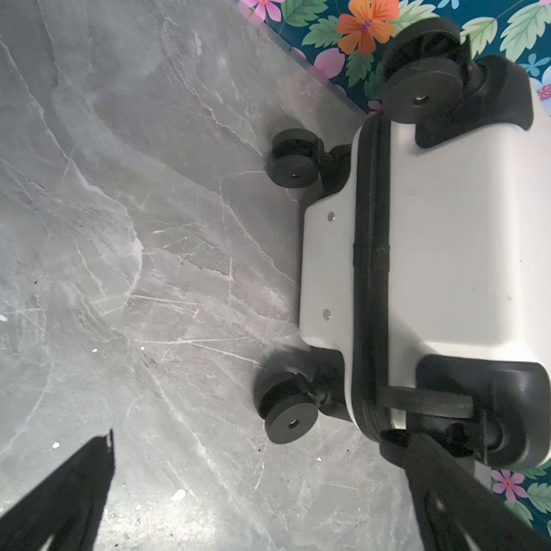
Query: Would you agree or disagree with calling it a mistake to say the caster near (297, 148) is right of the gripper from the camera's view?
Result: Disagree.
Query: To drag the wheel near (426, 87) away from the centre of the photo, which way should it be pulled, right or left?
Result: Right.
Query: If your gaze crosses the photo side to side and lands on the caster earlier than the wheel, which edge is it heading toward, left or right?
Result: Right.
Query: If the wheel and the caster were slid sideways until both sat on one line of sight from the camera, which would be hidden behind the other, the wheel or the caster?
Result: The caster.
